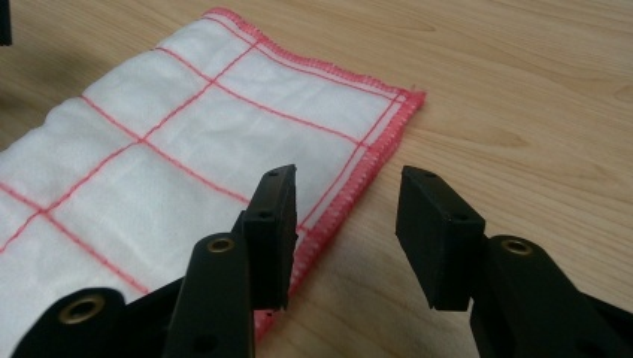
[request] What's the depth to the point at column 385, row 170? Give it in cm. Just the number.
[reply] 14.5
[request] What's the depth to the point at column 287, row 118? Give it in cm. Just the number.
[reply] 15.1
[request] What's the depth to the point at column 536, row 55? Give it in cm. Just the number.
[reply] 18.1
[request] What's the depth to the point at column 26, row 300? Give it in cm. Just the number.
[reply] 10.6
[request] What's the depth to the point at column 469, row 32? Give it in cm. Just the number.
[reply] 19.4
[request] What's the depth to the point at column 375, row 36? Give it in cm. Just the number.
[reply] 19.4
